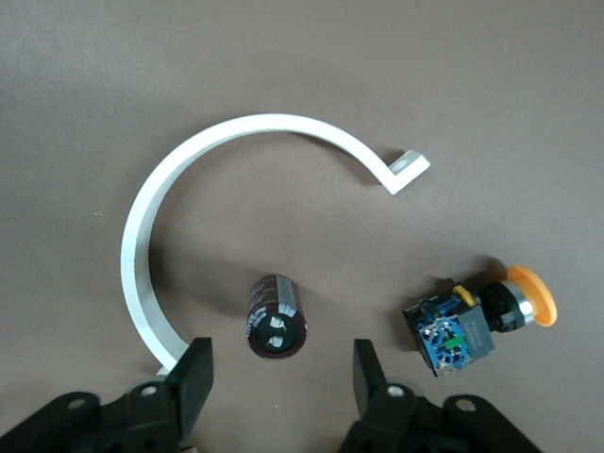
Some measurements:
- Camera distance of the white arc-shaped clip located at (140, 223)? Write 'can't see it' for anything that's not in the picture.
- 0.179 m
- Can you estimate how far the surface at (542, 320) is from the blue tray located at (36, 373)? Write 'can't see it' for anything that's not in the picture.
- can't see it
- Estimate the camera's range to the capacitor. Write 'can't see it' for anything that's not in the picture.
- 0.170 m
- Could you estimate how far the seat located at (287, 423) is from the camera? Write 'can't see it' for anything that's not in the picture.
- can't see it
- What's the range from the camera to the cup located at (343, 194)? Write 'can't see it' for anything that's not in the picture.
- can't see it
- i need the depth for the surface at (351, 275)
- 0.221 m
